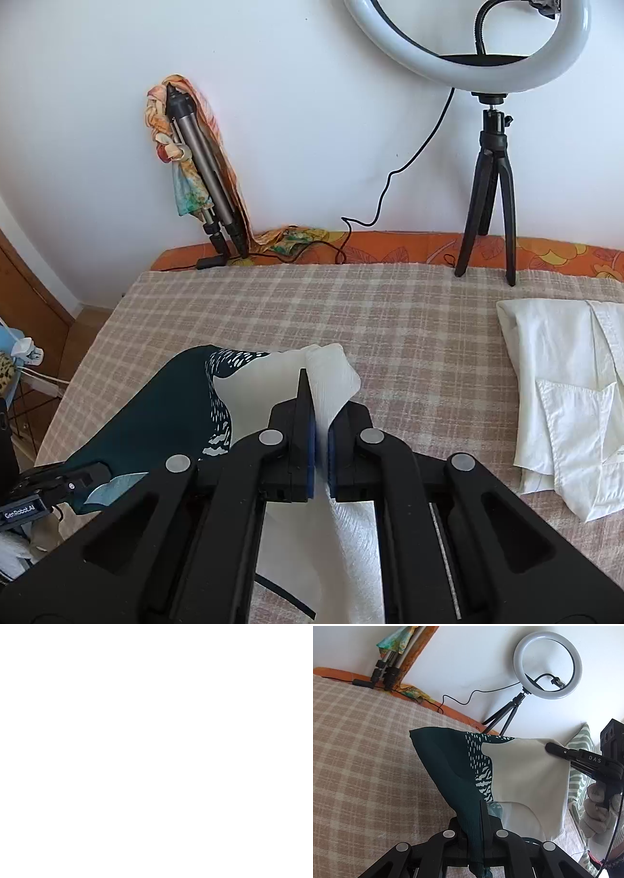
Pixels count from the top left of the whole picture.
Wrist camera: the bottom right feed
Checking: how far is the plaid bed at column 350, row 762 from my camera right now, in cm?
17.1 cm
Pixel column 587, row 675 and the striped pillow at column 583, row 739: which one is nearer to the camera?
Pixel column 587, row 675
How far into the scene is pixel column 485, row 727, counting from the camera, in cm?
60.0 cm
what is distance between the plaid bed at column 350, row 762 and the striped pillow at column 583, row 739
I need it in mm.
1040 mm
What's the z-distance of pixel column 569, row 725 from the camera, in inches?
28.7 in
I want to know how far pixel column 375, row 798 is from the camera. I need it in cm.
16.5 cm
